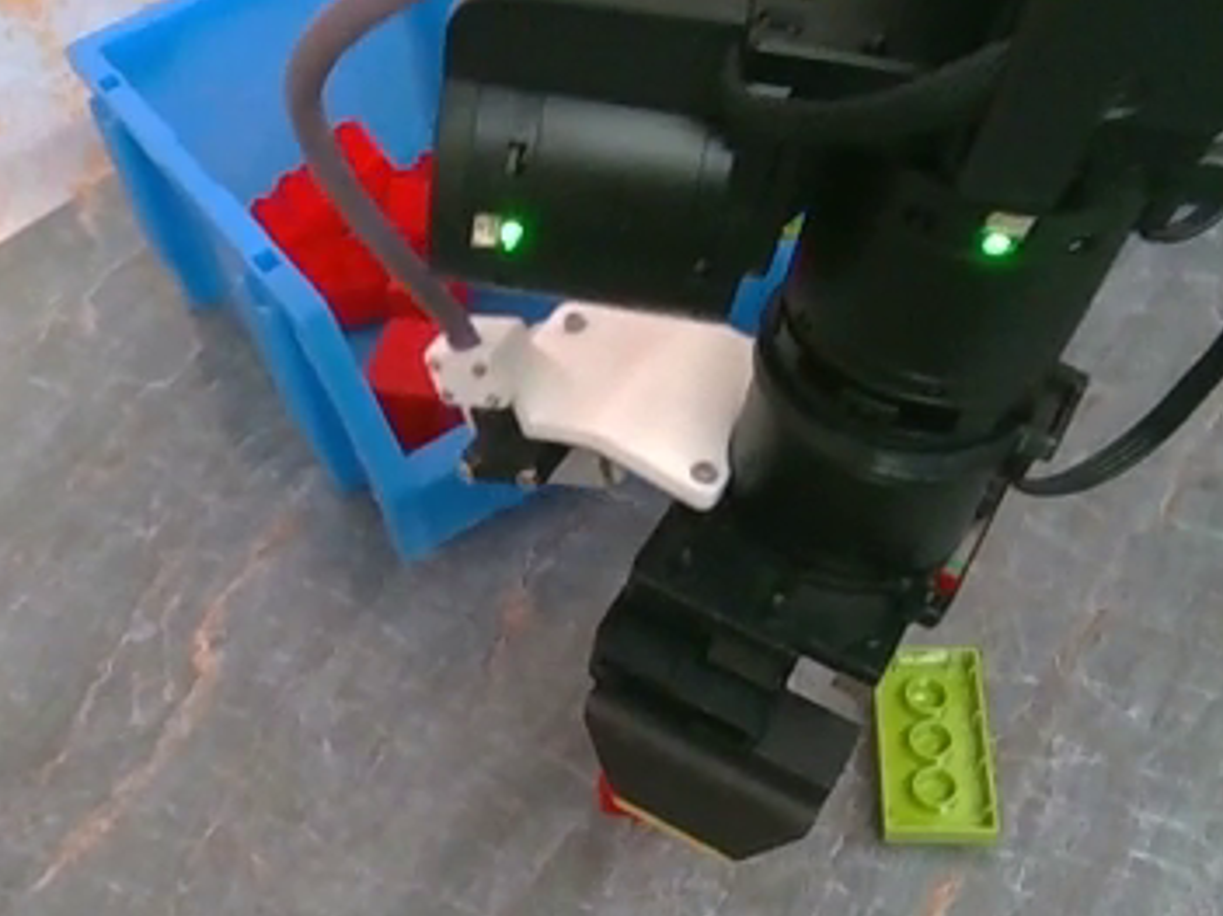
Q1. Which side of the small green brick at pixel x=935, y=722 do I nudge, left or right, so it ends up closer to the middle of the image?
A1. Right.

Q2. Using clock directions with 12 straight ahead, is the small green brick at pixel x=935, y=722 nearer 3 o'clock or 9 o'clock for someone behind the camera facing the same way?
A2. 3 o'clock.

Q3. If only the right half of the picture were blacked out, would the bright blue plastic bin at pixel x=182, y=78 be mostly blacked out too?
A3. No.

